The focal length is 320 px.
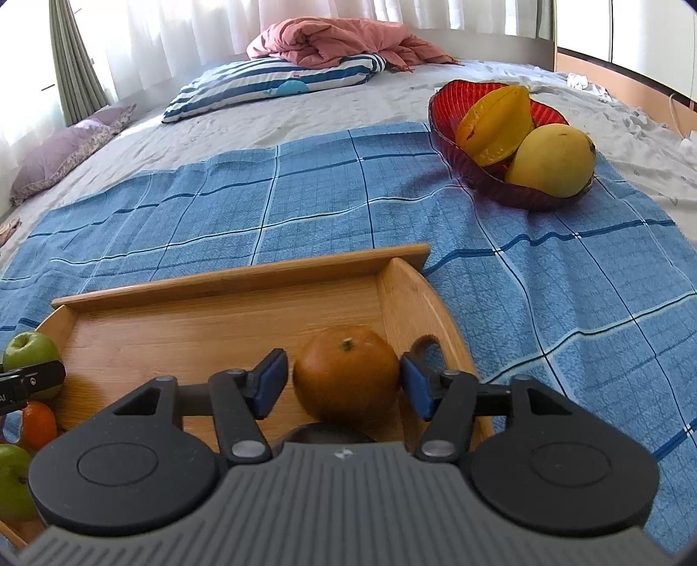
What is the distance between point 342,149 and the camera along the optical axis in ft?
1.38

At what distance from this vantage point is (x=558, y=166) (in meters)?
0.26

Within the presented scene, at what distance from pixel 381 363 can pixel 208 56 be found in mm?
1581

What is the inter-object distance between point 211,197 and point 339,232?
0.19 metres

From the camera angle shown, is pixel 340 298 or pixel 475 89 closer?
pixel 340 298

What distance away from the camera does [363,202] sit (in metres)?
0.33

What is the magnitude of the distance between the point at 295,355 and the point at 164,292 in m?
0.13

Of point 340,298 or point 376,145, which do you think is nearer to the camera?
point 340,298

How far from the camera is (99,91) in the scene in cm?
104.9

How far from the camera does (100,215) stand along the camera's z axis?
405 mm

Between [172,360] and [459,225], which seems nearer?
[172,360]

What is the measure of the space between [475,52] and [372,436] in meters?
1.65

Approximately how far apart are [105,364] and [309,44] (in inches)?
37.34

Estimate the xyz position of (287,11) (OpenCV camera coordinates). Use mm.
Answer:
(-248, -1158, 1043)

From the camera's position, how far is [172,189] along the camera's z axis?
0.41 metres

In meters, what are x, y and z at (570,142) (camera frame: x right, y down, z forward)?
(0.219, -0.132, 0.241)

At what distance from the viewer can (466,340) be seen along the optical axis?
194 millimetres

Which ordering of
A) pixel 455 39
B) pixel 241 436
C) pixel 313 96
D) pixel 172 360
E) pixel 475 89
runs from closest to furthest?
pixel 241 436 < pixel 172 360 < pixel 475 89 < pixel 313 96 < pixel 455 39

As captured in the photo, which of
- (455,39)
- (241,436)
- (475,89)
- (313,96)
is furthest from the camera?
(455,39)

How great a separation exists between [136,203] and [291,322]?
1.201ft

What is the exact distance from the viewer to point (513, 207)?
295mm

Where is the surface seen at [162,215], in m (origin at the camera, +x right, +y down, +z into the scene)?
(-0.233, -0.079, 0.364)

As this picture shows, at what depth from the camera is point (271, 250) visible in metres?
0.29
